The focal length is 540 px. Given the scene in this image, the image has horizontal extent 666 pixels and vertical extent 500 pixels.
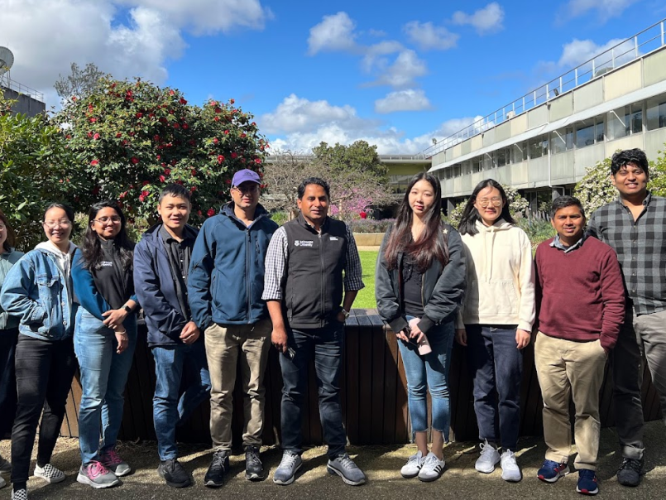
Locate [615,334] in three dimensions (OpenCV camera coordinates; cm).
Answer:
(164, 49, 314)

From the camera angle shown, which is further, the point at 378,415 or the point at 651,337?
the point at 378,415

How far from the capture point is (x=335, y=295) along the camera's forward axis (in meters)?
3.34

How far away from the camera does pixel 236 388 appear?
372 cm

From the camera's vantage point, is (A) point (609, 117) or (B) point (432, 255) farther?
(A) point (609, 117)

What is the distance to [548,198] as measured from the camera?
28.7 m

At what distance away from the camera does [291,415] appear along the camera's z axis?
3.43 m

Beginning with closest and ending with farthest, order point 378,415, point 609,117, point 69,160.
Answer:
point 378,415 < point 69,160 < point 609,117

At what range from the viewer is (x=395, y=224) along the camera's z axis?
349 cm

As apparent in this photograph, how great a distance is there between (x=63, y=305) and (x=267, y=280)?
50.5 inches

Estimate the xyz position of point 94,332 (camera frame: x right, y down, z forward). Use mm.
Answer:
(-1475, 509, 3294)

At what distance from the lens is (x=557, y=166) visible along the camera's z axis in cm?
2540

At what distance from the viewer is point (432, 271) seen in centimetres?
336

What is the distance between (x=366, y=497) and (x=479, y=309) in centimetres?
133

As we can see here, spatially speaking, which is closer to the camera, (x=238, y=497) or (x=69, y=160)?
(x=238, y=497)

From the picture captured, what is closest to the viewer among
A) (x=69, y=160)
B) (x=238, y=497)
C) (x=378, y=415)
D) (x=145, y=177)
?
(x=238, y=497)

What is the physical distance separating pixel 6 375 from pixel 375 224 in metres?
26.2

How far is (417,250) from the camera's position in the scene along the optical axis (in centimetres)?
336

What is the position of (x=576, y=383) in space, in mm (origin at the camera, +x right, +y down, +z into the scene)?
(1472, 809, 3279)

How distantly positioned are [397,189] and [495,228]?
49.3 m

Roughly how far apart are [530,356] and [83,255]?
3086 millimetres

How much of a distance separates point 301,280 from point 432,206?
966 millimetres

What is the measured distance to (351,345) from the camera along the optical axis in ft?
12.3
